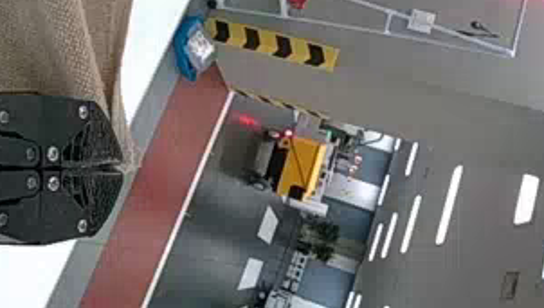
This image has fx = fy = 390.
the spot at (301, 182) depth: 4.6 m
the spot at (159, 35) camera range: 0.4 m
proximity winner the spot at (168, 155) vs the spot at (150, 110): the spot at (150, 110)
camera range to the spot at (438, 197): 7.1 m
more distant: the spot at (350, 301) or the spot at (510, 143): the spot at (350, 301)
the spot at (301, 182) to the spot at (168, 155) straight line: 2.4 m
